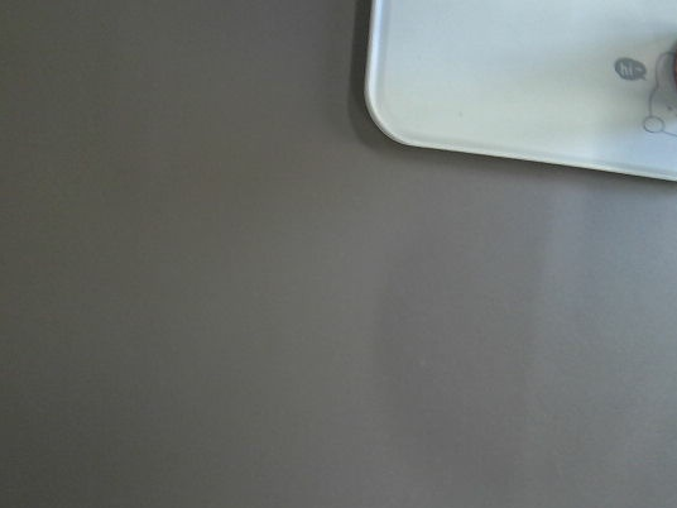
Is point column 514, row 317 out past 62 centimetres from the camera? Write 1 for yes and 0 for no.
0
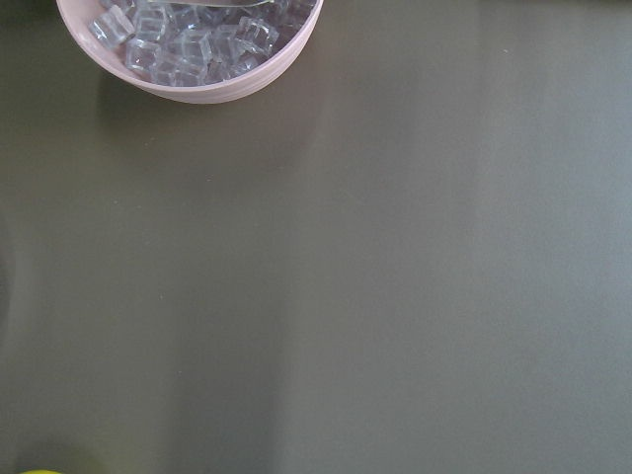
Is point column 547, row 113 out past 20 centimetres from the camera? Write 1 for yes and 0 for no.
1
